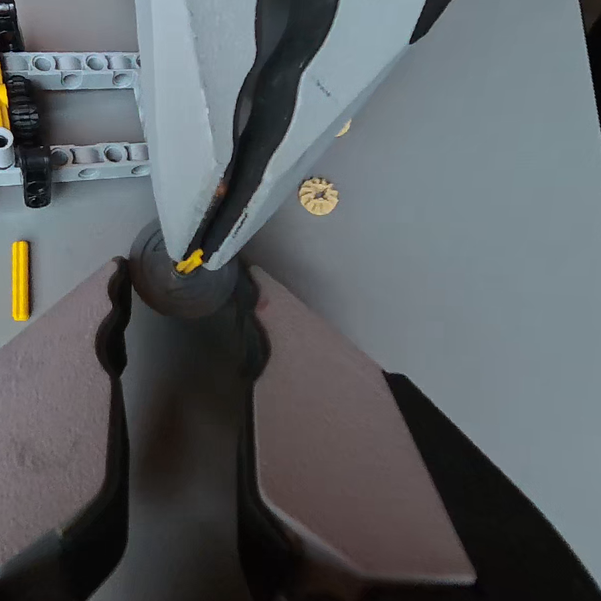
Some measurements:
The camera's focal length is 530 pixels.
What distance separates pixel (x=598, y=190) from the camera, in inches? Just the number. 8.7
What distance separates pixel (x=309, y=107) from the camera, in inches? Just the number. 4.5
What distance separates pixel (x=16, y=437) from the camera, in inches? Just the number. 2.9
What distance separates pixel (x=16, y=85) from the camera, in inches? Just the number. 5.5
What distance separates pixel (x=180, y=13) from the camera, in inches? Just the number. 3.8
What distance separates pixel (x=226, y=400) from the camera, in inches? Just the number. 6.0
